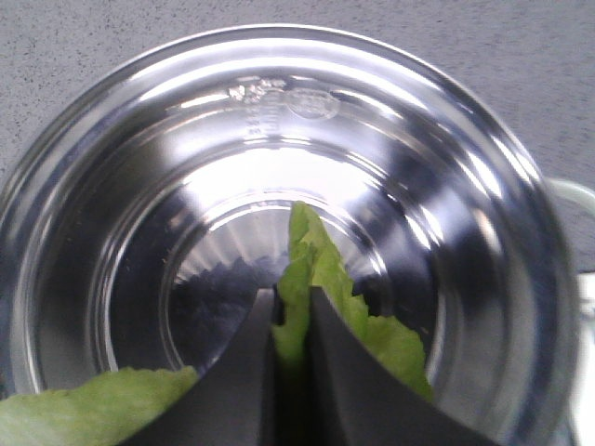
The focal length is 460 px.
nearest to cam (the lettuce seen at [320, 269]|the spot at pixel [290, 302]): The spot at pixel [290, 302].
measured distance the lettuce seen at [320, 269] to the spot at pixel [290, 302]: 29mm.
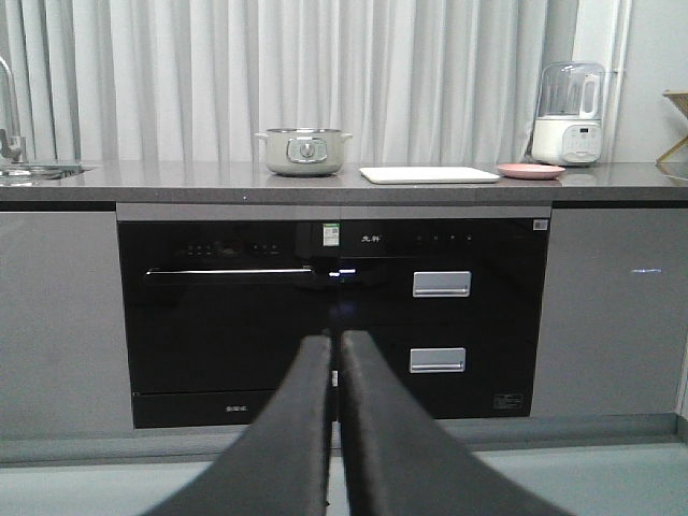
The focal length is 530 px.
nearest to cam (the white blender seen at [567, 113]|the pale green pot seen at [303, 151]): The pale green pot.
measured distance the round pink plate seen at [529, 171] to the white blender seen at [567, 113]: 509mm.
